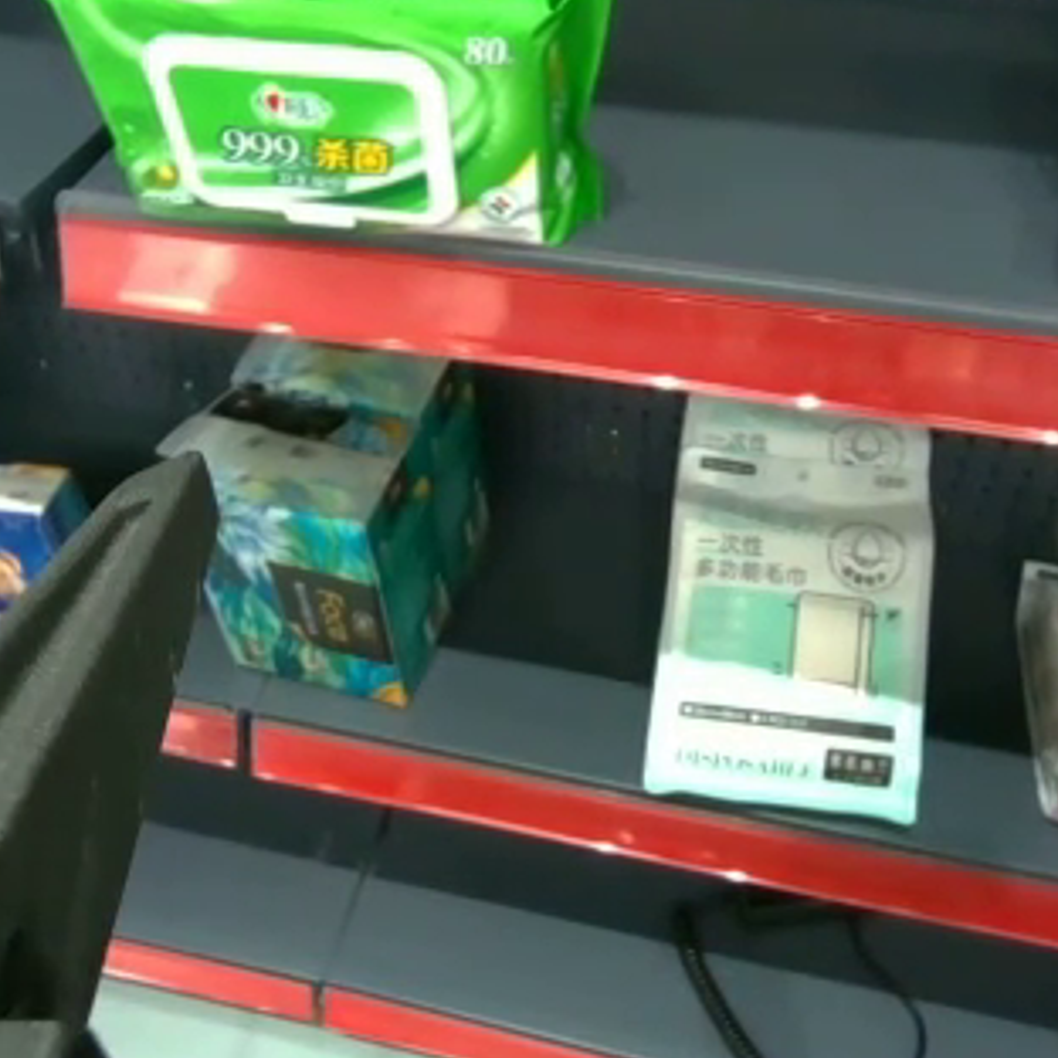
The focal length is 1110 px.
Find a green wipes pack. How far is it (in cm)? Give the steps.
Position in the image: (327, 76)
Edge pixels: (83, 74), (591, 89)
Size in the image = √((591 - 83)² + (89 - 74)²) = 508 px
Real size ≈ 19.0 cm
Distance = focal length · real size / size in the image = 1110 · 19.0 / 508 = 41.5 cm
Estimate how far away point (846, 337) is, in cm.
42.7
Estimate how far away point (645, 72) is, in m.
0.556
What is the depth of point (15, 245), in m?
0.466
